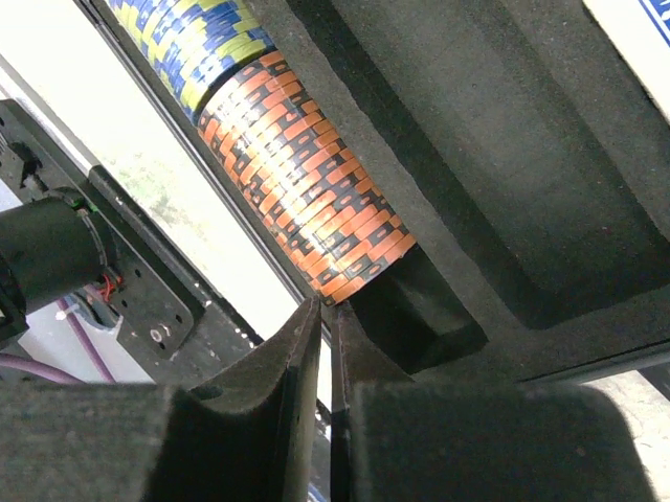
**how far apart the point at (444, 24) and the point at (0, 141)
Report lengths in inches.**
~12.6 in

**camera to the point at (0, 141) distance pls
Report lengths in inches.**
~12.2 in

**Camera distance of the point at (8, 227), in inches?**
~10.2 in

**Tell me which of the point at (245, 119) and the point at (38, 66) sits nearer to the lens.**
the point at (245, 119)

**How far apart are the point at (38, 66) and the point at (367, 256) in real space, point to point, in inches?**
~10.6 in

**Kindly provide the distance between the point at (8, 227) and the point at (500, 274). Report lengths in inches.**
~10.6 in

